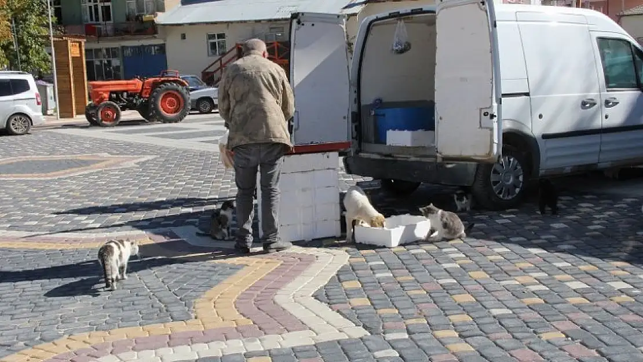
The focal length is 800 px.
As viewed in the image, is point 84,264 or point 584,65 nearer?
point 84,264

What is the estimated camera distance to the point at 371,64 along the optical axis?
9.50 metres

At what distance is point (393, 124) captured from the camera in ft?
30.1

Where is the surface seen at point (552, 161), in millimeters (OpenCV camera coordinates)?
(2616, -217, 9039)

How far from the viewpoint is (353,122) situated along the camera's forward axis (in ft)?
30.8

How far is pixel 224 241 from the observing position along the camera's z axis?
7.94m

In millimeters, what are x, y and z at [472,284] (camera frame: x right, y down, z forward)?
(1143, 782, 6020)

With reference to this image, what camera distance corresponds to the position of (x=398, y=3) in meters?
37.4

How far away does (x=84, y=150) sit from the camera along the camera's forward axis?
59.0ft

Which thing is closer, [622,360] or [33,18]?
[622,360]

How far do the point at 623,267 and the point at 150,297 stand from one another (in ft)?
12.2

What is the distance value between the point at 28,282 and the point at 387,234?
3138 millimetres

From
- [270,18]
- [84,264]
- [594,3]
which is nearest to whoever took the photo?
[84,264]

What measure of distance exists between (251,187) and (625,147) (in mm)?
5086

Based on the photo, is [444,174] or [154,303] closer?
[154,303]

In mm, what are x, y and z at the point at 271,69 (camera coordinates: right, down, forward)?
(-438, -984, 7059)

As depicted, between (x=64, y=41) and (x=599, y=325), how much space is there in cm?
2841

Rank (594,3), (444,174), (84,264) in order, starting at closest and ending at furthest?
(84,264) < (444,174) < (594,3)

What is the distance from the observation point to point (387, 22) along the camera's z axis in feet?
30.5

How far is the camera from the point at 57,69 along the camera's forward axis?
100 ft

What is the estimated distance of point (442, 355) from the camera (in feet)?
15.0

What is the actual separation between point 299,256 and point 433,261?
1198 millimetres

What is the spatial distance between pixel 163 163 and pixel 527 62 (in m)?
8.16
